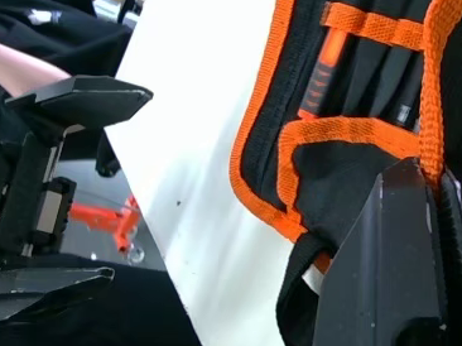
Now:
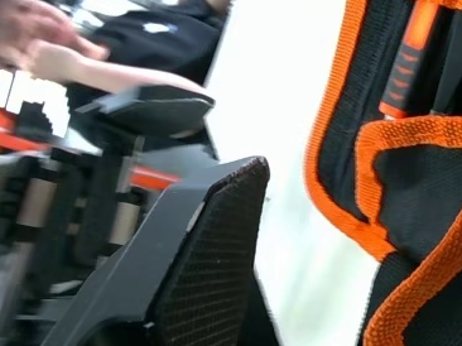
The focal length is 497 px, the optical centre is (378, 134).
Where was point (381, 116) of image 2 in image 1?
[299, 119]
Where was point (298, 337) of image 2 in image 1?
[220, 316]
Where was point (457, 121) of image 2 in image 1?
[359, 122]
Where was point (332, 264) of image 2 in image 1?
[252, 250]
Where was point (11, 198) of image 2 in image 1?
out of view
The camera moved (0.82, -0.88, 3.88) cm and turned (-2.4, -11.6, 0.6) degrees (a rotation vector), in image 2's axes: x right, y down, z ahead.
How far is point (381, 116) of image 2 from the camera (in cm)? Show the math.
Same point in image 1: (299, 119)
Lens distortion: small
Without the rotation = (299, 119) rotated by (2.4, 11.6, -0.6) degrees = (400, 99)
Parallax in x = 400 - 381 = 19 px
Pixels from centre = 400 - 378 = 22 px
Depth = (focal length · move right - pixels from centre · move ahead) / parallax = (497 · 0.82 - 22 · 3.88) / 19 = (407.54 - 85.36) / 19 = 322.18 / 19 = 17.0 cm
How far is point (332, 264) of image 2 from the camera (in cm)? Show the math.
Same point in image 1: (252, 250)
Lens distortion: small
Without the rotation = (252, 250) rotated by (2.4, 11.6, -0.6) degrees = (357, 226)
Parallax in y = 226 - 264 = -38 px
Pixels from centre = 226 - 134 = 92 px
Depth = (focal length · move down - pixels from centre · move ahead) / parallax = (497 · (-0.88) - 92 · 3.88) / (-38) = (-437.36 - 356.96) / (-38) = -794.32 / (-38) = 20.9 cm
